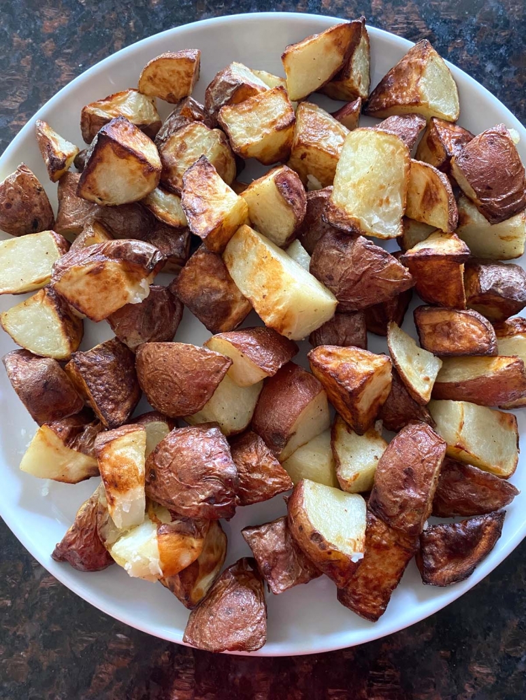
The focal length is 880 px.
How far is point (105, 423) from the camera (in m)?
0.36
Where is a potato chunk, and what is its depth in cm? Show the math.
Position in the image: (370, 184)
Opposite edges: (363, 233), (377, 130)
Size in the image = √((377 - 363)² + (233 - 130)²) = 104 px
Real size ≈ 4.2 cm
Depth = focal length × real size / size in the image = 880 × 4.2 / 104 = 35.5 cm
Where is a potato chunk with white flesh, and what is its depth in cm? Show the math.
Position in the image: (277, 285)
Opposite edges: (230, 238), (318, 327)
Size in the image = √((318 - 230)² + (327 - 238)²) = 125 px
Real size ≈ 5.0 cm
Depth = focal length × real size / size in the image = 880 × 5.0 / 125 = 35.2 cm
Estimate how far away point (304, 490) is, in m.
0.35
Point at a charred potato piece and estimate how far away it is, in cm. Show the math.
Position in the image: (457, 548)
Opposite edges: (420, 573), (505, 515)
Size in the image = √((505 - 420)² + (573 - 515)²) = 103 px
Real size ≈ 4.2 cm
Depth = focal length × real size / size in the image = 880 × 4.2 / 103 = 35.9 cm
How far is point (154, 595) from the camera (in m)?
0.38
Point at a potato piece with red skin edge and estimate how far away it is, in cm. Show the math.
Position in the image: (408, 479)
Opposite edges: (394, 528), (424, 423)
Size in the image = √((424 - 394)² + (528 - 423)²) = 109 px
Real size ≈ 4.3 cm
Depth = focal length × real size / size in the image = 880 × 4.3 / 109 = 34.7 cm
